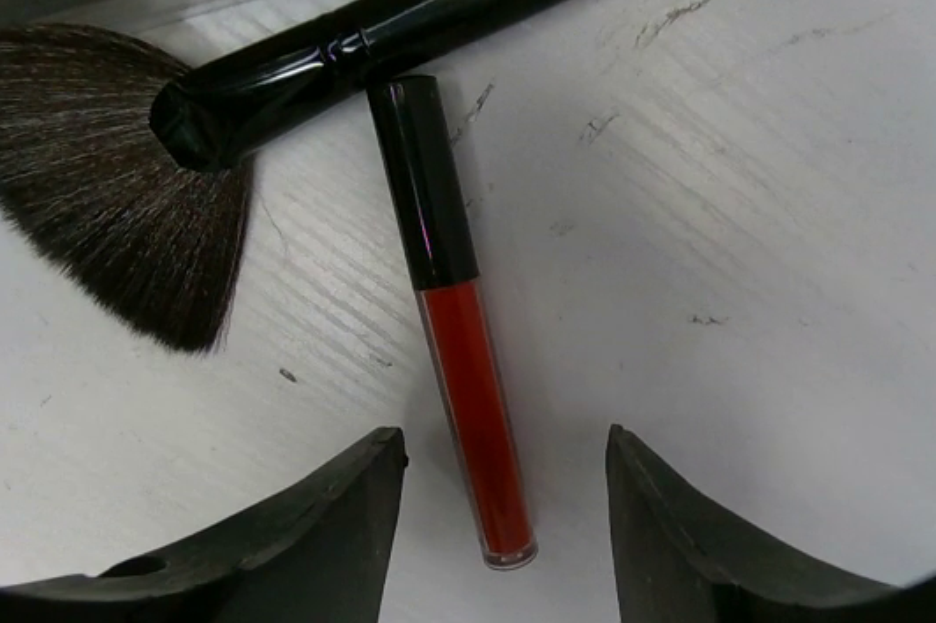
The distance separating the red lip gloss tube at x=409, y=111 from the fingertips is 2.7 inches.
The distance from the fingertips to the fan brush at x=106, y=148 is 3.8 inches.
